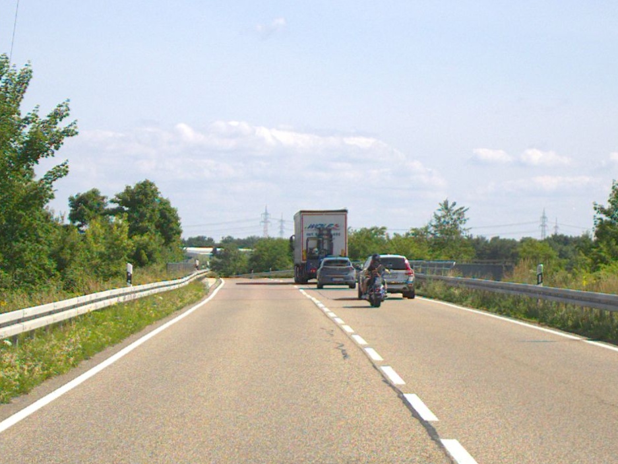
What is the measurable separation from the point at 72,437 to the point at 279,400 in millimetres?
5188

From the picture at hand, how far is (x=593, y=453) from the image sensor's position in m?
17.5

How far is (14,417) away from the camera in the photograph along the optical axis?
21.0 metres

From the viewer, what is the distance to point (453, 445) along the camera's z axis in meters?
18.2

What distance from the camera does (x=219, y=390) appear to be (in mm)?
25105

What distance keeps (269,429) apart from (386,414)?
2130 millimetres

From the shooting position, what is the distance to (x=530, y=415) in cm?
2154

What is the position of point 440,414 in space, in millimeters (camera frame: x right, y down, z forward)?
(1251, 1727, 21613)

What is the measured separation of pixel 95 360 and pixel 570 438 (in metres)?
12.3

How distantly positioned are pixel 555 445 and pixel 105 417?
471cm

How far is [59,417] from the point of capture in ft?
68.5

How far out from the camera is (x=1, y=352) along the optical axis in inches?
1013

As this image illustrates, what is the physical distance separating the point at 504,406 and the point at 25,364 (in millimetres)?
5259

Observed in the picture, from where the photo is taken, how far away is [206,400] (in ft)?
76.4

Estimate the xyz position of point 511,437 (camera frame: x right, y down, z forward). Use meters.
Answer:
(1.69, 1.71, 18.93)

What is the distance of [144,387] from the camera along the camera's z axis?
25.7 metres

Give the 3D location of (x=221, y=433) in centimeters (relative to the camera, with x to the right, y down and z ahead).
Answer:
(-75, 171, 1922)
